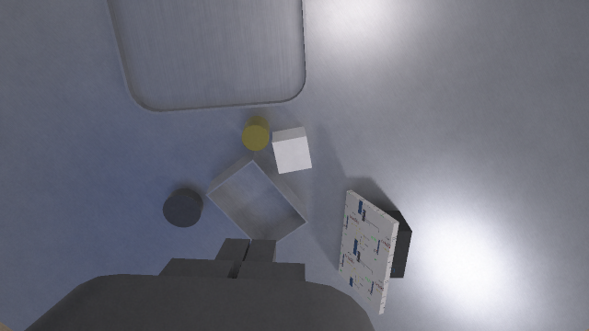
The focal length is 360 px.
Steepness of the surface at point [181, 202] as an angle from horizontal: 0 degrees
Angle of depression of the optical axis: 67 degrees
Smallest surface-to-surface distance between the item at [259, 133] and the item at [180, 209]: 123 millimetres
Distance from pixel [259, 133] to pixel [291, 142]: 43 millimetres
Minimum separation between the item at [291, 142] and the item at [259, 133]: 5 millimetres
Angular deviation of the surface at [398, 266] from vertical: 90 degrees
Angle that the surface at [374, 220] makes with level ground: 64 degrees
